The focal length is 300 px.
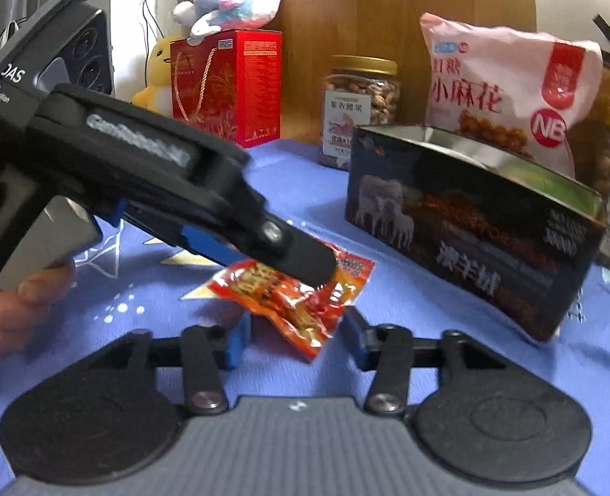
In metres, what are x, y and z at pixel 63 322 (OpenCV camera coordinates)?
(-0.156, 0.049, 0.146)

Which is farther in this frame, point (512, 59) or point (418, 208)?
point (512, 59)

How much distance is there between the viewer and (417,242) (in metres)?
0.208

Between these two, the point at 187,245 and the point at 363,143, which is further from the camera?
the point at 363,143

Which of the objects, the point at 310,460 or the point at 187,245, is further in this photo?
the point at 187,245

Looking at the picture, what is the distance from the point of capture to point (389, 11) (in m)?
0.320

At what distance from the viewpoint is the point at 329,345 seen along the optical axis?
0.496 feet

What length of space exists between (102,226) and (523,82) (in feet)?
1.491

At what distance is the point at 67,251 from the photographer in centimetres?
9.5

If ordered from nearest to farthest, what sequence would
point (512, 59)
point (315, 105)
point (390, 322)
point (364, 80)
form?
point (390, 322), point (512, 59), point (364, 80), point (315, 105)

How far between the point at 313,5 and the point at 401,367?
52.9 cm

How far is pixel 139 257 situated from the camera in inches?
8.14

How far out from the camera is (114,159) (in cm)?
6.2

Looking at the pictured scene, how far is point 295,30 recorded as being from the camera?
0.422 m

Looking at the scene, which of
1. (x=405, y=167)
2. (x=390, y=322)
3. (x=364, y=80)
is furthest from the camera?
(x=364, y=80)

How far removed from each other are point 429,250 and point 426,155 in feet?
0.216

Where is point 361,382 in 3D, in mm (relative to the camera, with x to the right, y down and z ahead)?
(27, 64, 132)

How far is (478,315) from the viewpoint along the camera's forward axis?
16.3 centimetres

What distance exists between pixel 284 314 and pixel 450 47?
342 mm

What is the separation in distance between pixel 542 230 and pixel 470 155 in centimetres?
16.6

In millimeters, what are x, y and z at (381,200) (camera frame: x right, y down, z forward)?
(59, -36, 225)

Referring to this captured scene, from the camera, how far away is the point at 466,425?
0.045 metres

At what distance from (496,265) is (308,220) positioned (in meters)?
0.157
